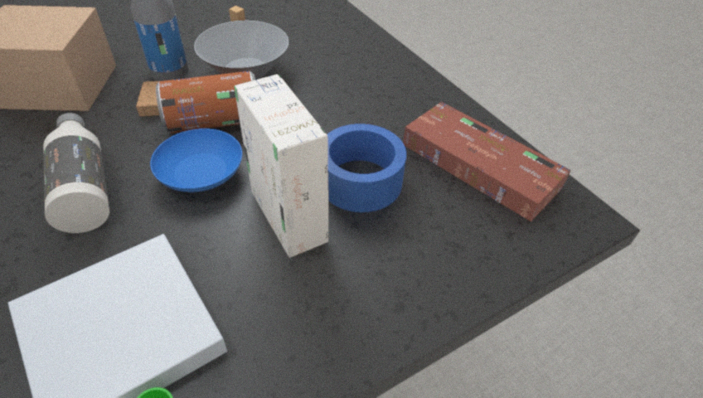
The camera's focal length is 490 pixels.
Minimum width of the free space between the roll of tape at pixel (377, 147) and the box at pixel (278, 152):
2.7 cm
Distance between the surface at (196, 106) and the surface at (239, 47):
19.6 cm
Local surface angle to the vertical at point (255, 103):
90°
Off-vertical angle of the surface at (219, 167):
90°
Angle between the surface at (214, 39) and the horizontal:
54°
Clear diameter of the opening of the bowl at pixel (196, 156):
10.2 cm
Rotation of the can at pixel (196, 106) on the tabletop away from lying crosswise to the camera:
15°
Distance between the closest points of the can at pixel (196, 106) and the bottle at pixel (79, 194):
7.5 cm
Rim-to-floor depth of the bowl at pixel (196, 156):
2.1 cm
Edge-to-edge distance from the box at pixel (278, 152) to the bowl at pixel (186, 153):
2.0 cm
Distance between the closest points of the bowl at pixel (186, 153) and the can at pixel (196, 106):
1.3 cm
